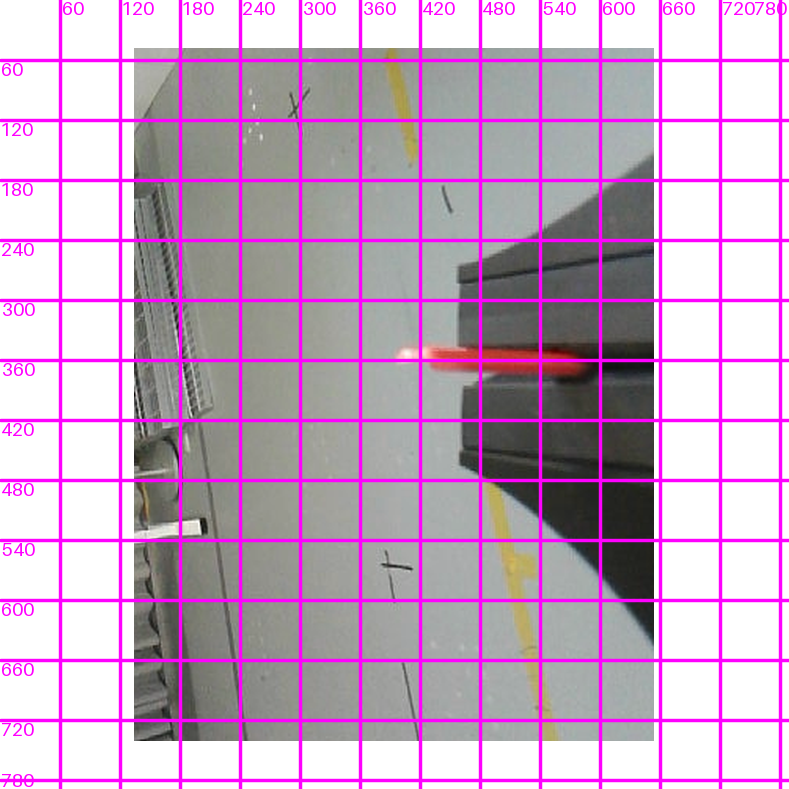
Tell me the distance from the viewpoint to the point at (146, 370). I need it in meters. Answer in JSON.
{"result_m": 2.9}

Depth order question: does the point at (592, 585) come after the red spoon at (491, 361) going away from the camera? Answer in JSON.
{"result": true}

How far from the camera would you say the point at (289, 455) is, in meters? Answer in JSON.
{"result_m": 2.3}

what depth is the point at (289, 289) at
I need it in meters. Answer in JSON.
{"result_m": 2.2}

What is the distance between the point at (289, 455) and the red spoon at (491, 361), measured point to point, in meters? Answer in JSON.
{"result_m": 2.3}

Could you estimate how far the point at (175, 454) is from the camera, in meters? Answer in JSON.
{"result_m": 3.1}

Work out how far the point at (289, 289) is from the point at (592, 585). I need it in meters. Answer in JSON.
{"result_m": 1.2}

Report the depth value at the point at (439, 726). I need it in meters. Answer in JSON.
{"result_m": 1.9}

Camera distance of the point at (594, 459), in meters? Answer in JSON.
{"result_m": 0.1}

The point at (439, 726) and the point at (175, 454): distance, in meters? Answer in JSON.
{"result_m": 1.7}

